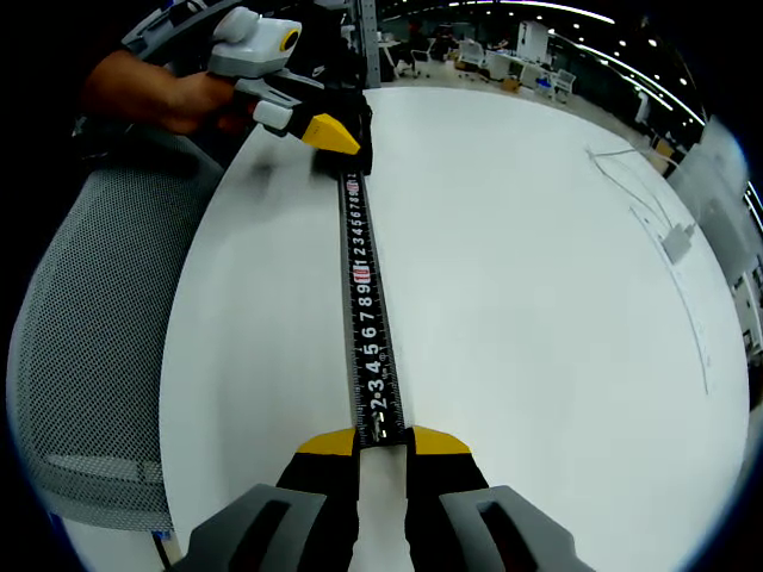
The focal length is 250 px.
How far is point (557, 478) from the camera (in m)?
0.100
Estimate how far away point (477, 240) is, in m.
0.180
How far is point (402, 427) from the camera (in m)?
0.107
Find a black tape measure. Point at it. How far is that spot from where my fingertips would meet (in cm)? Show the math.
Where the fingertips would meet: pixel (391, 417), depth ≈ 12.5 cm
Black tape measure: pixel (379, 423), depth ≈ 10.7 cm
Forward = object depth − fingertip depth = 10.7 − 12.5 = -1.8 cm
Right of the fingertips ≈ -0.6 cm
Down from the fingertips ≈ -0.6 cm
Total distance = √(forward² + right² + down²) = √((-1.8)² + (-0.6)² + (-0.6)²) = 2.0 cm
